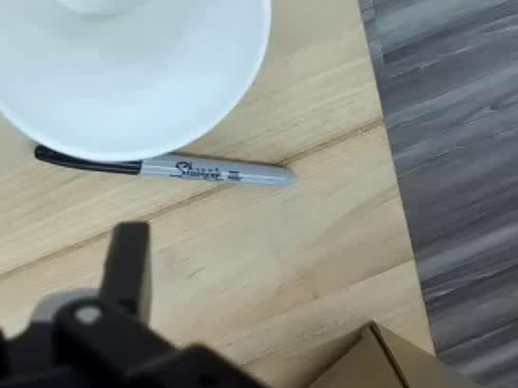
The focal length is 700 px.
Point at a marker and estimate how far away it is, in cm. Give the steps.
Position in the image: (245, 175)
Endpoints: (34, 154), (294, 176)
Apparent size = √((294 - 34)² + (176 - 154)²) = 261 px
Physical size ≈ 13.6 cm
Distance from the camera = focal length × physical size / apparent size = 700 × 13.6 / 261 = 36.5 cm
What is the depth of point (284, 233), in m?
0.405
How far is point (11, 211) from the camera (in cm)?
35.6
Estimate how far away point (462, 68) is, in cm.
143.2
